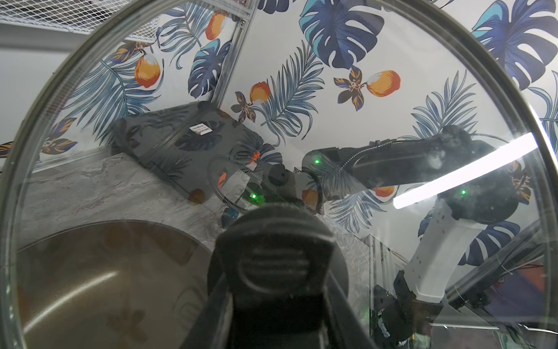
Q: Of the surface at 311,55 and the surface at 41,20, which sits deeper in the scene?
A: surface at 311,55
Q: Please report the distance between the lens and the surface at 242,27. Use mm. No need to be exact. Number only.
A: 734
Q: Say which is nearer to the lens: the lid at 312,45 or the surface at 549,291.
A: surface at 549,291
Q: Find the depth of the surface at 118,198. Use mm. No need to be exact. Number only.
A: 490
Q: i need the depth for the surface at 263,102
Use mm. No need to be exact. Number only.
A: 796
Q: Let me know the depth of the surface at 204,231. Use mm. No need to be exact. Number only.
A: 533
